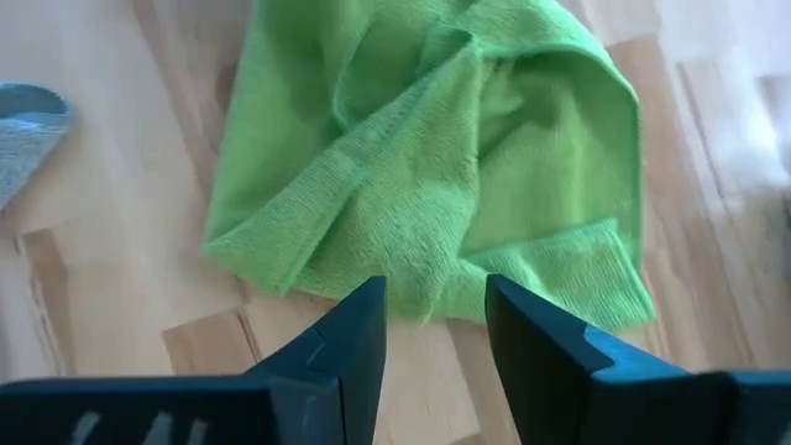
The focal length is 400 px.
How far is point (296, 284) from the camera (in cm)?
18.5
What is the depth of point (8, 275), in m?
0.183
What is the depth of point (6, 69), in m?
0.187
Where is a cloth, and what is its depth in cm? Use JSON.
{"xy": [33, 110], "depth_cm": 18.0}
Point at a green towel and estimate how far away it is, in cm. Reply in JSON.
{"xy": [429, 166], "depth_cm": 18.1}
